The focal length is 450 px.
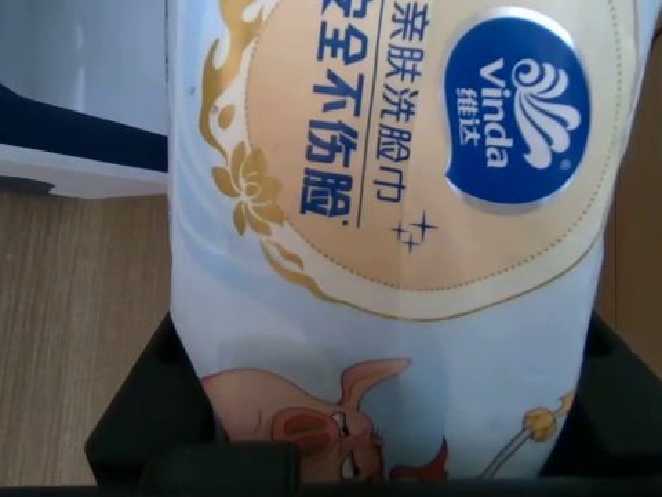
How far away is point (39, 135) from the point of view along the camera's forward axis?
11.5 cm

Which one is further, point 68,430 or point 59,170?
point 68,430

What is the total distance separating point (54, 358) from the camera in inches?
6.87

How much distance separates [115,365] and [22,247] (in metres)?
0.07

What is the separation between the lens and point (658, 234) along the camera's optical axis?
7.56 inches

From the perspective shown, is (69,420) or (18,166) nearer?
(18,166)

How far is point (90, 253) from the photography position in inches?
7.46

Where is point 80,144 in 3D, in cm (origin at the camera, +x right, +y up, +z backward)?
(-7.0, 2.9, -12.6)

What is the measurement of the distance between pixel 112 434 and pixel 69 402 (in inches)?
5.37

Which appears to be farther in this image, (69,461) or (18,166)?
(69,461)

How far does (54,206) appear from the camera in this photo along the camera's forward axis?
0.17 m

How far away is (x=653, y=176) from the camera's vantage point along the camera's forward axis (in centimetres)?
19.5

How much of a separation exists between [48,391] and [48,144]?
0.347ft

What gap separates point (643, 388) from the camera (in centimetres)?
7.6

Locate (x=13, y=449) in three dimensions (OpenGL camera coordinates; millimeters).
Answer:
(-115, -73, -161)

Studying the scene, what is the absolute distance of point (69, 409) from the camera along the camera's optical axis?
0.18m

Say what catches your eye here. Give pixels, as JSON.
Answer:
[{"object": "pack", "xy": [402, 235]}, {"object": "scanner", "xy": [22, 97]}]

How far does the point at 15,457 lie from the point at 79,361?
0.04m
